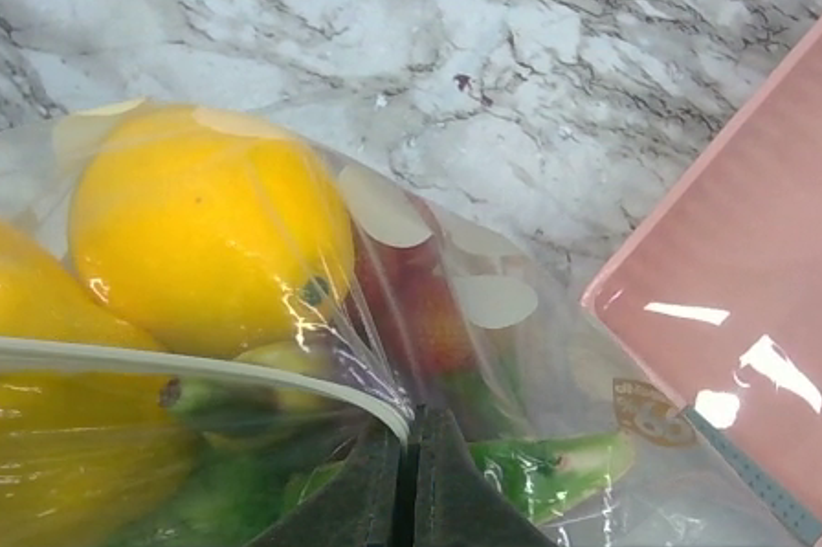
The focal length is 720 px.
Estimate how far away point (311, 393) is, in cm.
13.8
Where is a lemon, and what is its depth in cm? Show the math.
Location: (211, 228)
Opposite edges: (71, 203), (352, 269)
Size in pixels = √((352 − 71)² + (269 − 203)²) = 289 px
Physical size ≈ 6.3 cm
Distance from the camera = focal length × physical size ÷ size in pixels = 720 × 6.3 ÷ 289 = 15.7 cm
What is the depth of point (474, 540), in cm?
8.1
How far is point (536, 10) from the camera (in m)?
0.393
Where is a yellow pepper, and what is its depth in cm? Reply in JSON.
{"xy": [35, 457], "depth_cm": 13.5}
